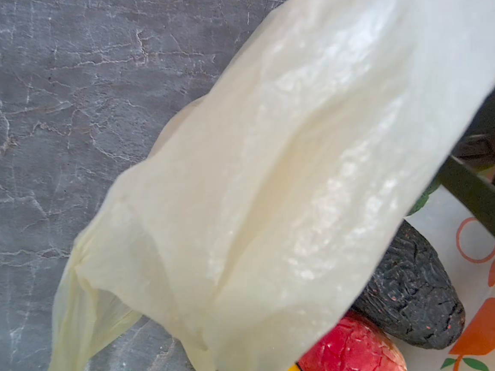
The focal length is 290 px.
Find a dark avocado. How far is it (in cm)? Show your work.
Position in the image: (407, 301)
Opposite edges: (396, 337), (441, 262)
Apparent size = √((441 − 396)² + (337 − 262)²) = 87 px
Actual size ≈ 4.4 cm
Depth = focal length × actual size ÷ apparent size = 290 × 4.4 ÷ 87 = 14.7 cm
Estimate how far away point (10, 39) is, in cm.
16.6
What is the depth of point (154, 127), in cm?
17.6
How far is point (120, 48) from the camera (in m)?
0.179
